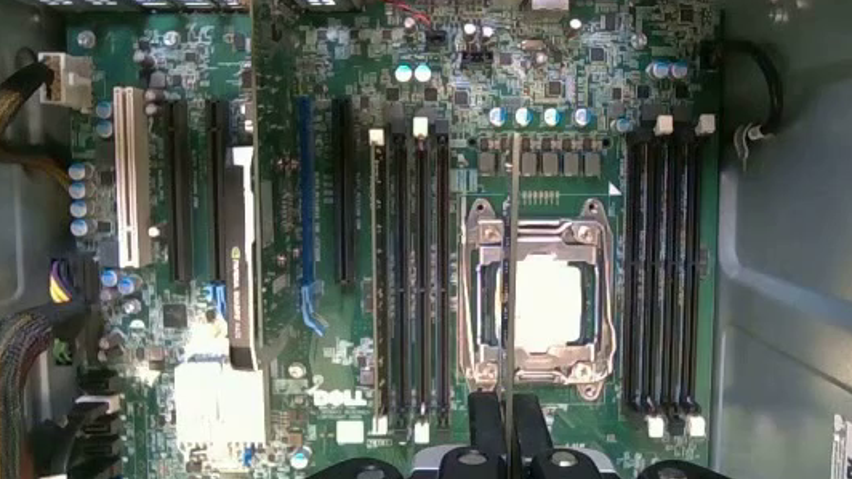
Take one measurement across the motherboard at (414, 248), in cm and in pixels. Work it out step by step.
Real span ≈ 30.7 cm
Opposite edges: (102, 269), (714, 228)
Apparent span = sqrt((714 - 102)^2 + (269 - 228)^2) = 613 px
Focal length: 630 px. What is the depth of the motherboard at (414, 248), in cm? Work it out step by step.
Distance from the camera = focal length * real span / apparent span = 630 * 30.7 / 613 = 31.6 cm
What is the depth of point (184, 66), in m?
0.31
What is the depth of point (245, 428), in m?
0.32
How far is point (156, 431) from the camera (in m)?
0.32
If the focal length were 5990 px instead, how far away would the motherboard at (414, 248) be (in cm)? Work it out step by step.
Distance from the camera = focal length * real span / apparent span = 5990 * 30.7 / 613 = 300.0 cm
